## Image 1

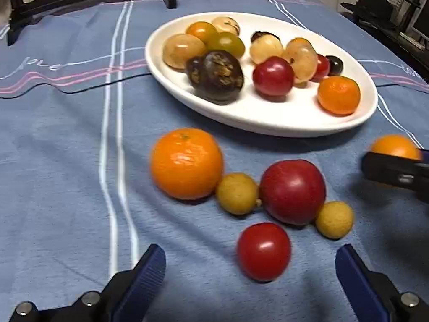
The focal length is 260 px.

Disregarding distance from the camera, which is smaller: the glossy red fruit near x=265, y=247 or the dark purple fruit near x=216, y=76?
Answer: glossy red fruit
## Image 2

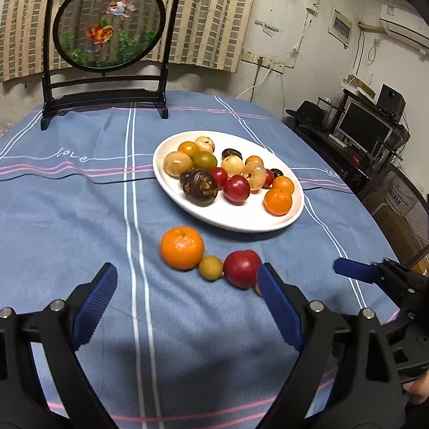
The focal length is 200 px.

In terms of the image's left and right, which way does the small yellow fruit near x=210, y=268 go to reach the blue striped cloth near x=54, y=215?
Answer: left
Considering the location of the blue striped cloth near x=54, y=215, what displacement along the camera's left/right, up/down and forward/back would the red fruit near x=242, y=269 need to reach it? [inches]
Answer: left by 9.0, up by 2.1, forward by 1.5
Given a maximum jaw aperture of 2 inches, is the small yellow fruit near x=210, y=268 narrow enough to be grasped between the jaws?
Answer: yes
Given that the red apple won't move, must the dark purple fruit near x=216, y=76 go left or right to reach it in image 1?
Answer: right
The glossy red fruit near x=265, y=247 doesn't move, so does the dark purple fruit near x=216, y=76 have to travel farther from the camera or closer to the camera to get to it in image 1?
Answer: closer
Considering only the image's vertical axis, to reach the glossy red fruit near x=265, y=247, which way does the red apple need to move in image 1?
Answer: down
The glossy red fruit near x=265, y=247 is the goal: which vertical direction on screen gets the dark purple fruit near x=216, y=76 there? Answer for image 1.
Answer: down
